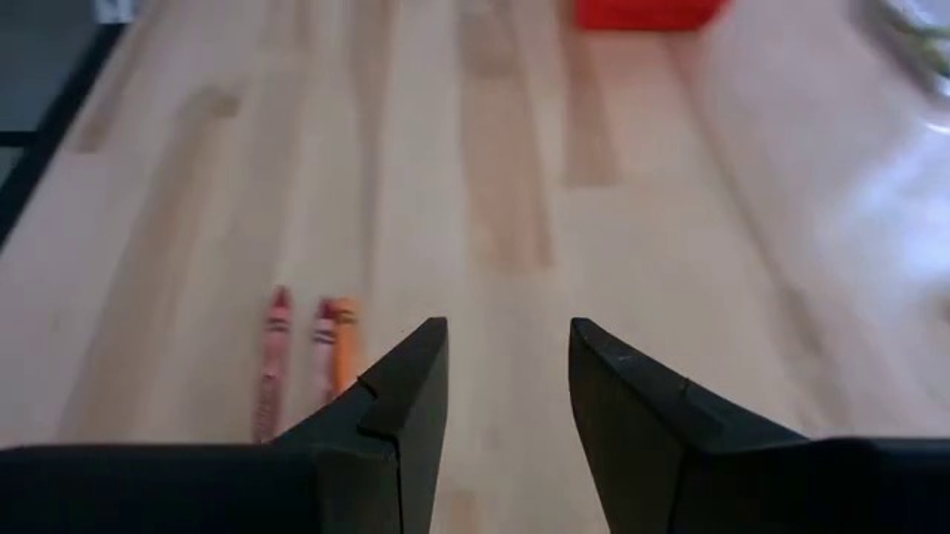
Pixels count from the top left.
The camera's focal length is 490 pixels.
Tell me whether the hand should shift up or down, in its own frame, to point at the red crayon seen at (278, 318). Down.
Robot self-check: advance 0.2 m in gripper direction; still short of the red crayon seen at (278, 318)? No.
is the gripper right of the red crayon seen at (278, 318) Yes.
